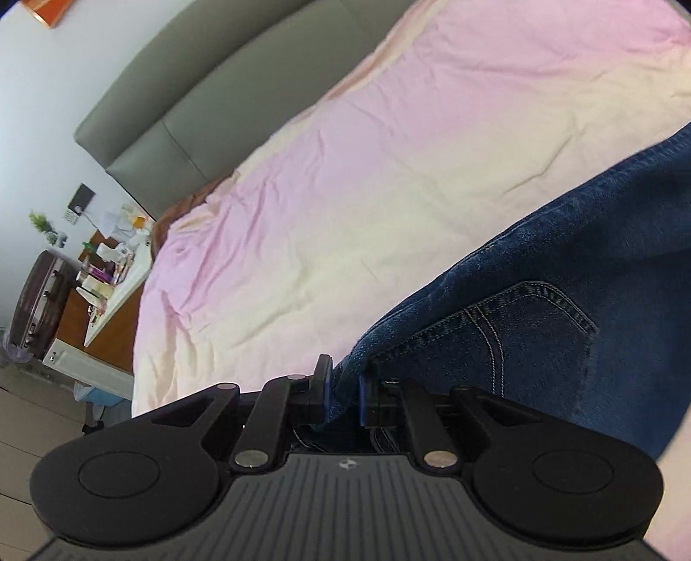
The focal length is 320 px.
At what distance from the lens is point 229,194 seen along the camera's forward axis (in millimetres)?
685

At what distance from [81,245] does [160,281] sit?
109.1cm

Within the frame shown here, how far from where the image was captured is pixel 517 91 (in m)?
0.39

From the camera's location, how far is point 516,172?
1.113 ft

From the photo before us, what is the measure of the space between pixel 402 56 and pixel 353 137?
0.850 ft

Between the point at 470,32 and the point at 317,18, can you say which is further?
the point at 317,18

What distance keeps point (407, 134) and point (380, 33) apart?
0.45 metres

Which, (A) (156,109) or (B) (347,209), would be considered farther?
(A) (156,109)

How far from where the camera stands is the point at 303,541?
0.128ft

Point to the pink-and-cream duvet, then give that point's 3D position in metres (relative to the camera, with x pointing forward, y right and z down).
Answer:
(367,172), at (0.471, 0.029, -0.177)

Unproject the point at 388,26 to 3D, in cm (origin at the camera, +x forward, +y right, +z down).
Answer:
(62.1, 10.2, -67.8)

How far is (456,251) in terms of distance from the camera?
1.121ft

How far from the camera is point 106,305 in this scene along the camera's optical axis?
1082 mm

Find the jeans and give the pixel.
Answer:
[539, 302]

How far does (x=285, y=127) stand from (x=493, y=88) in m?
0.53

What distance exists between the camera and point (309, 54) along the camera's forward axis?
0.68m

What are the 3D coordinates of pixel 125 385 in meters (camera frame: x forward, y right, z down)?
(1.417, -1.253, 0.553)

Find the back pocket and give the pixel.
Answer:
(531, 332)

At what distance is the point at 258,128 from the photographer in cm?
80.0

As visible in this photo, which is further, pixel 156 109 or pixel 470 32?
pixel 156 109
